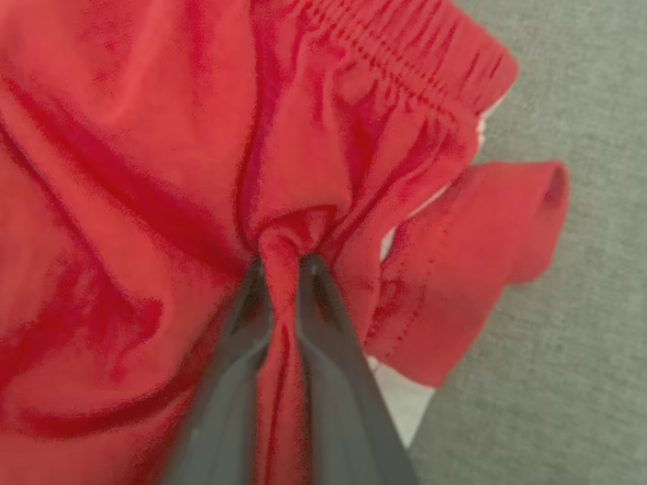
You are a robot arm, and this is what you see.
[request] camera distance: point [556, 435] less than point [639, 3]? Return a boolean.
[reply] True
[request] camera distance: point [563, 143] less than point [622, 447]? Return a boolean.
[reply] False
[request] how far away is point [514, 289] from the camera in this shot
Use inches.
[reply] In camera coordinates, point [514, 289] has a depth of 3.9 inches.
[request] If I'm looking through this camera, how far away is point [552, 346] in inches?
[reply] Point [552, 346] has a depth from the camera of 3.7 inches.
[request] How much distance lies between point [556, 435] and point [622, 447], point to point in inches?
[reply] Measured point to point, point [556, 435] and point [622, 447] are 0.5 inches apart.
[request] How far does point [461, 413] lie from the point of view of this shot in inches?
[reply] The camera sees point [461, 413] at a depth of 3.6 inches.
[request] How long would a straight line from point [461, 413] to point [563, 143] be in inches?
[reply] The straight-line distance between point [461, 413] and point [563, 143] is 2.7 inches.
